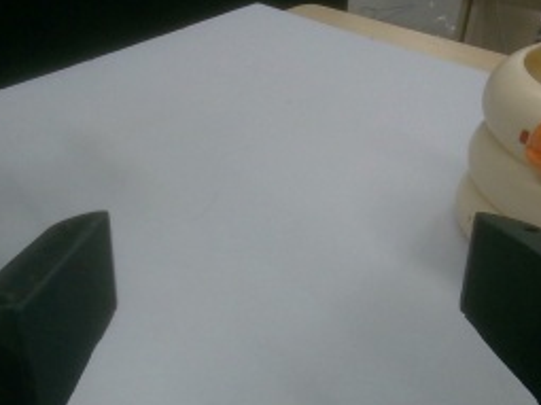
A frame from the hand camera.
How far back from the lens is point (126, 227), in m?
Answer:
0.294 meters
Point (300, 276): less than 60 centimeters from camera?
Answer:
yes
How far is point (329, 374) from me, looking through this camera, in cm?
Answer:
21.0 centimeters
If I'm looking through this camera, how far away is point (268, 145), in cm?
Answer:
36.3 centimeters
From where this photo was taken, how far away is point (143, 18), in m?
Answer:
0.973 meters
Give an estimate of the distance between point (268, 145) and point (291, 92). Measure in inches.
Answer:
3.6 inches
